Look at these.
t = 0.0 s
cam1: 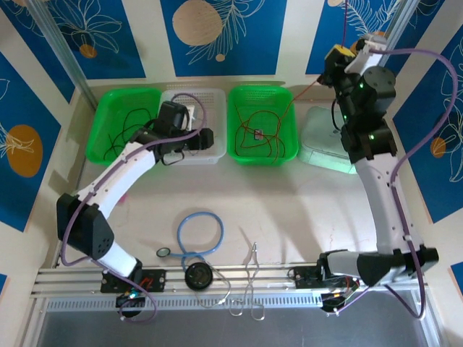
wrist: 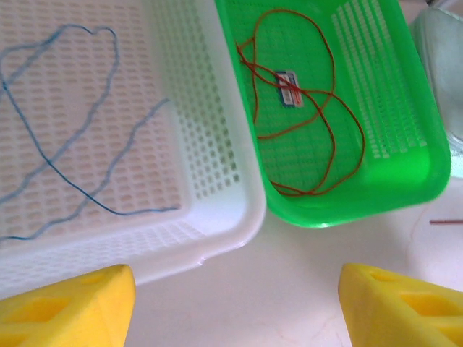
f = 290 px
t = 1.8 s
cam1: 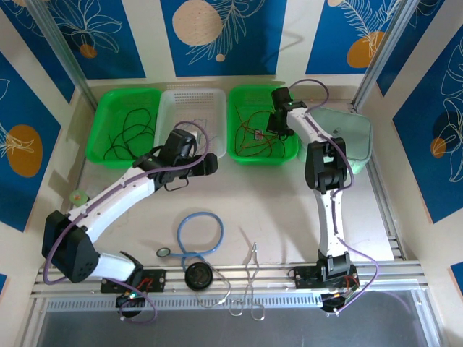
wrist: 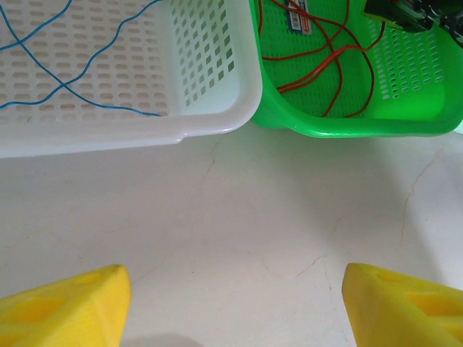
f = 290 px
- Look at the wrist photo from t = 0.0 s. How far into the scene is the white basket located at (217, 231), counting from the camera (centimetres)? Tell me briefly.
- Roughly 21.5cm.
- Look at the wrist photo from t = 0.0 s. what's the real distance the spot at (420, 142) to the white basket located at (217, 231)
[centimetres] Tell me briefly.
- About 29.2cm apart.
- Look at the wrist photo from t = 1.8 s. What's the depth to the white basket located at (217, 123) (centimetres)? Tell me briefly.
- It's about 18.1cm away.
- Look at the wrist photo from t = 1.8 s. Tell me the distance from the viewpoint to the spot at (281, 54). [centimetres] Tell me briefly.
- 33.8cm or so.
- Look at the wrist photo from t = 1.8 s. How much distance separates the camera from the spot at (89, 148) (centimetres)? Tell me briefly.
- Somewhere near 15.2cm.
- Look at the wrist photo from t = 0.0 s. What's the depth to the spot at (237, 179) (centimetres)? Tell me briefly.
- It's 23.7cm away.
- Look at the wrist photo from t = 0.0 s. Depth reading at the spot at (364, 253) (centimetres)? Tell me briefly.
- Depth: 37.5cm.
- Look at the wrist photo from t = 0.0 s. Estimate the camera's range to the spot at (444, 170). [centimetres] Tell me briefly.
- It's 32.6cm away.
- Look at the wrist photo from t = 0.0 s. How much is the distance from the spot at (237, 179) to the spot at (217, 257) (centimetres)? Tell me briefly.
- My estimate is 11.3cm.
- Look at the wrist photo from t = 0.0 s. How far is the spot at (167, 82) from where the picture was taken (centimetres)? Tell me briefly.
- The depth is 32.1cm.
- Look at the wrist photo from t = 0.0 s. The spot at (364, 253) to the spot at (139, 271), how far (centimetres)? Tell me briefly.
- Somewhere around 30.8cm.
